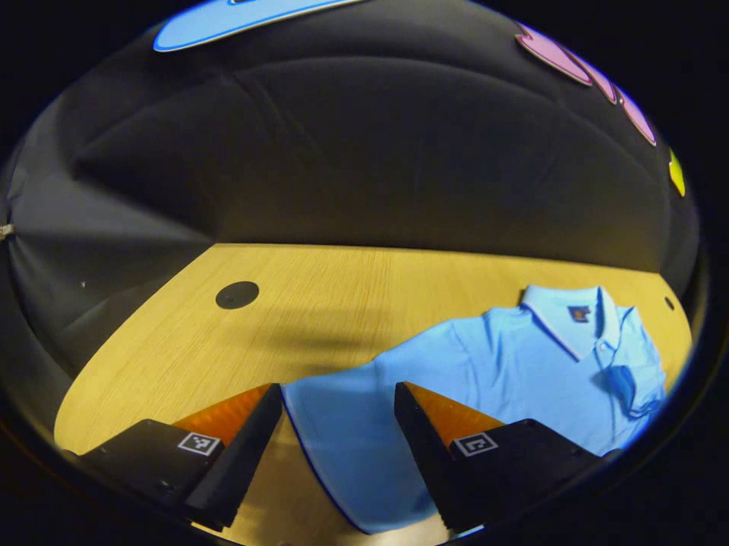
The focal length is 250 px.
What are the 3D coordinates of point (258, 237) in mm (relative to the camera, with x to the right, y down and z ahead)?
(-143, -55, 302)

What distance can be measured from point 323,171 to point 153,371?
28.4 centimetres

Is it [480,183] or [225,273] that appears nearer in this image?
[480,183]

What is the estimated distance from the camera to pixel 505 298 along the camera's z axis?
23.4 centimetres

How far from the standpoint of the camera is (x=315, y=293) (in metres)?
0.243

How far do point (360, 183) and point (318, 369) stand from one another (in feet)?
0.647

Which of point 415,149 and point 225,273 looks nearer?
point 415,149

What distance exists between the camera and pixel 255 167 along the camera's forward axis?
207 millimetres

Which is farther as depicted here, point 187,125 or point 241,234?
point 241,234

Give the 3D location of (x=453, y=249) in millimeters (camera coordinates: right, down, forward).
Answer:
(114, -33, 290)

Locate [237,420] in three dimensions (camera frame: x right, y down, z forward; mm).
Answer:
(-61, 85, 86)

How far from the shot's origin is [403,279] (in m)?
0.260

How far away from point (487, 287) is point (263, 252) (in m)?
0.287

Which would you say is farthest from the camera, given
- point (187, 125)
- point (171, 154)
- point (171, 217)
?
point (171, 217)

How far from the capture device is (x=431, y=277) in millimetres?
262

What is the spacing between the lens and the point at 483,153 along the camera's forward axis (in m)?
0.182

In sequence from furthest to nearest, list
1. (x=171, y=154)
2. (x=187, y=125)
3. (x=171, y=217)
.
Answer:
(x=171, y=217) > (x=171, y=154) > (x=187, y=125)

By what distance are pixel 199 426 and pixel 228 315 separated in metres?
0.160

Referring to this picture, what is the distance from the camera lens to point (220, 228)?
0.938 feet

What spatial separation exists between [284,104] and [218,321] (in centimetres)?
24.6

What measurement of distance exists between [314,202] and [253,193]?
72 mm

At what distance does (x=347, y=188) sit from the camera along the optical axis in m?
0.230

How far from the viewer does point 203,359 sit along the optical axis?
168 mm
